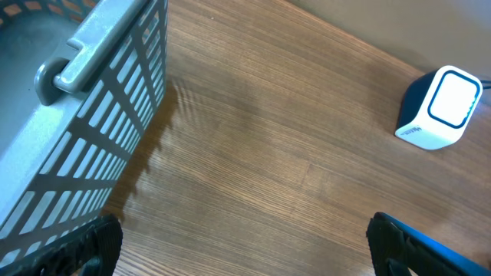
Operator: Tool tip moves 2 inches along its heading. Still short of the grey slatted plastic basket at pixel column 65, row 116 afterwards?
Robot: no
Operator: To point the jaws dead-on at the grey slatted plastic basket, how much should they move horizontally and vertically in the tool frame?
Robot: 3.1 inches to the left, 1.3 inches up
